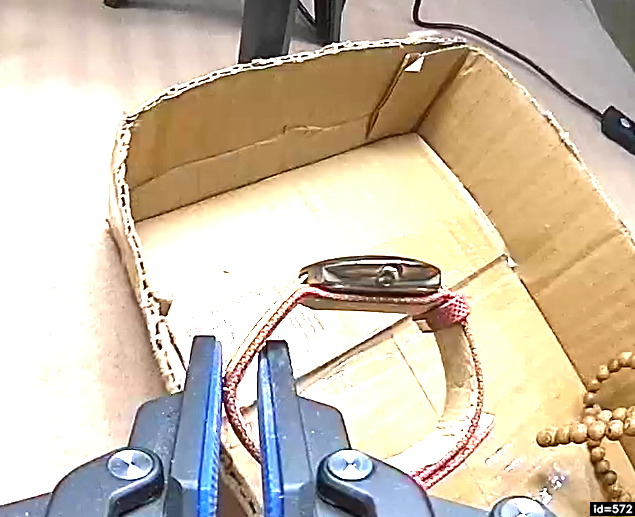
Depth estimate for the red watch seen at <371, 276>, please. About 0.118 m
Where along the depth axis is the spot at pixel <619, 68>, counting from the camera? About 0.401 m
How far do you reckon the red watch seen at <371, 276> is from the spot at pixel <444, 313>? About 0.021 m
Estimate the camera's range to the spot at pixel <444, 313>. About 0.126 m
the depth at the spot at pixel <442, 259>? About 0.235 m
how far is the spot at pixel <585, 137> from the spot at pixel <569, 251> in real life About 0.140 m
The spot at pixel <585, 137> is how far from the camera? About 0.326 m
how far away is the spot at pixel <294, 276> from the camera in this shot About 0.210 m
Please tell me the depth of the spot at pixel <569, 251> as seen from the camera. About 0.225 m
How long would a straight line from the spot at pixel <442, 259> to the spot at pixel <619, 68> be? About 0.302 m
